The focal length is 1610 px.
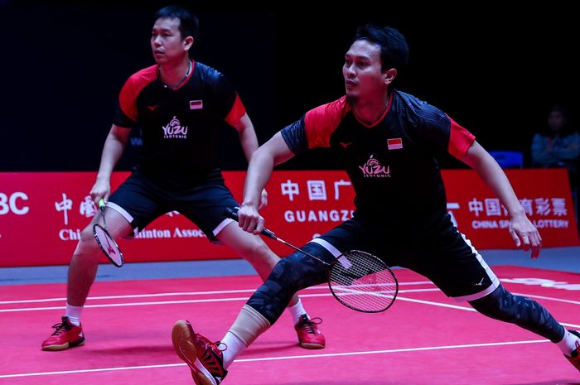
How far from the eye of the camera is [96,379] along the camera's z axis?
7.02m

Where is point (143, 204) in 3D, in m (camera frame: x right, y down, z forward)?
(-0.76, 0.06, 8.35)

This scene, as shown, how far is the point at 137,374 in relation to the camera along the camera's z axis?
283 inches

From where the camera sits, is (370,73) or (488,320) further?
(488,320)

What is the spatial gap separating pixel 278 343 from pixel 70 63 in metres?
11.9

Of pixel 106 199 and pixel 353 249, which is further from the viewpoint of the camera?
pixel 106 199

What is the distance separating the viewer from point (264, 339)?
8765 millimetres

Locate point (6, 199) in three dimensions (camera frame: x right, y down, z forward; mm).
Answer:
(-2591, 68, 14703)

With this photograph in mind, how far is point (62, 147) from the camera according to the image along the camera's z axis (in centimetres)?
2012

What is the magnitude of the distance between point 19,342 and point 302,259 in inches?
106

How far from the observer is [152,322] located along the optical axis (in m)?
9.92

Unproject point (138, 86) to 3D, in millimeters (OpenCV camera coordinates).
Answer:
(-789, -554, 8408)

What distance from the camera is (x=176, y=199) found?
8.40 metres

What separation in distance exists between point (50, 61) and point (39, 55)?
0.56 feet

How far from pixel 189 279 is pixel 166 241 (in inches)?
69.9

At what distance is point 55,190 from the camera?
592 inches

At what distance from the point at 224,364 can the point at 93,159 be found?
14.3 metres

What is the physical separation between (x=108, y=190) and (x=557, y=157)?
1160 cm

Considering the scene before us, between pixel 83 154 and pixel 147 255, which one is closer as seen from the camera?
pixel 147 255

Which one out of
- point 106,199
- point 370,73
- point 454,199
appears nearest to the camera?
point 370,73

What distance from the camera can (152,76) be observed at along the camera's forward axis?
844 centimetres

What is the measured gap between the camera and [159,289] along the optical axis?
12.6m

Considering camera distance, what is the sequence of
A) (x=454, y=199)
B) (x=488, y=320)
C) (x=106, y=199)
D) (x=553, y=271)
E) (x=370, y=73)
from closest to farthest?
(x=370, y=73)
(x=106, y=199)
(x=488, y=320)
(x=553, y=271)
(x=454, y=199)
